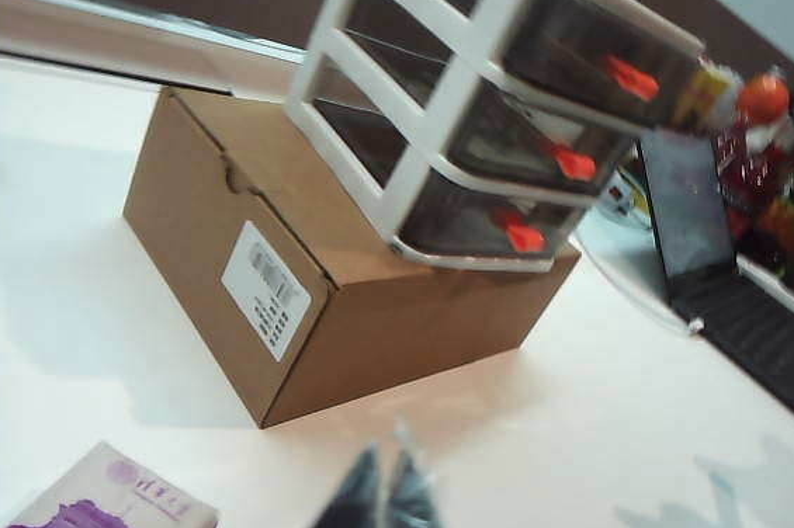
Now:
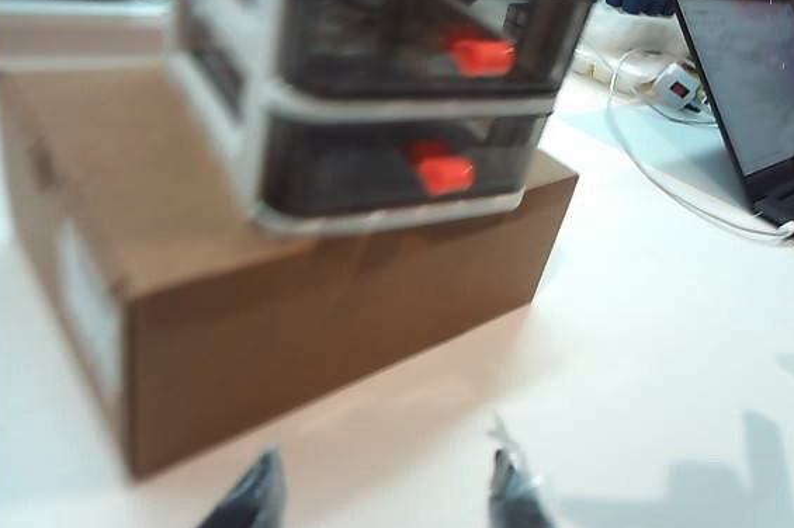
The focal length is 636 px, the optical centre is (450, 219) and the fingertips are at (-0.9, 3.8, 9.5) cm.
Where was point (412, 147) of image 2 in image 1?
[497, 215]
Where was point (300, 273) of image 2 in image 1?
[417, 290]
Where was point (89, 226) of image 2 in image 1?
[282, 228]
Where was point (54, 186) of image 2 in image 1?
[234, 191]
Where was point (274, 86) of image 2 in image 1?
[442, 158]
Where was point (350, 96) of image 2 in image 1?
[484, 174]
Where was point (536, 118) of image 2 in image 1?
[575, 210]
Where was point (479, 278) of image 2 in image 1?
[503, 319]
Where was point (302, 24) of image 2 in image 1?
[474, 123]
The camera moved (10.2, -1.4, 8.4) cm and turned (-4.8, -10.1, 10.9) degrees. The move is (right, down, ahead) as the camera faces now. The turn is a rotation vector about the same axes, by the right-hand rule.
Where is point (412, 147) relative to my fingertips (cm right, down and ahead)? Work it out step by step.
Same point in image 1: (497, 215)
Lens distortion: small
Without the rotation = (497, 215) rotated by (4.8, 10.1, -10.9) degrees = (605, 141)
Shift in x = 605 - 412 = 193 px
Pixels from centre = 605 - 450 = 155 px
Depth = (focal length · move right - pixels from centre · move ahead) / shift = (636 · 10.2 - 155 · 8.4) / 193 = (6487.2 - 1302) / 193 = 5185.2 / 193 = 26.9 cm
Right of the camera = (x - centre x) · depth / focal length = (412 - 450) · 26.9 / 636 = -1.6 cm
Down from the camera = (y - centre y) · depth / focal length = (147 - 219) · 26.9 / 636 = -3.0 cm
From the fingertips = (right, down, depth) - fingertips = (-1.6, -3.0, 26.9) - (-0.9, 3.8, 9.5) = (-0.7, -6.8, 17.4) cm
Between the fingers? no
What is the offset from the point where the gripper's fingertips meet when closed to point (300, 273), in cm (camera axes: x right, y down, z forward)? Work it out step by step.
Same point in image 1: (417, 290)
Lens distortion: small
Without the rotation = (417, 290) rotated by (4.8, 10.1, -10.9) degrees = (538, 231)
Shift in x = 538 - 300 = 238 px
Pixels from centre = 538 - 450 = 88 px
Depth = (focal length · move right - pixels from centre · move ahead) / shift = (636 · 10.2 - 88 · 8.4) / 238 = (6487.2 - 739.2) / 238 = 5748 / 238 = 24.2 cm
Right of the camera = (x - centre x) · depth / focal length = (300 - 450) · 24.2 / 636 = -5.7 cm
Down from the camera = (y - centre y) · depth / focal length = (273 - 219) · 24.2 / 636 = 2.1 cm
From the fingertips = (right, down, depth) - fingertips = (-5.7, 2.1, 24.2) - (-0.9, 3.8, 9.5) = (-4.8, -1.7, 14.7) cm
Between the fingers? no
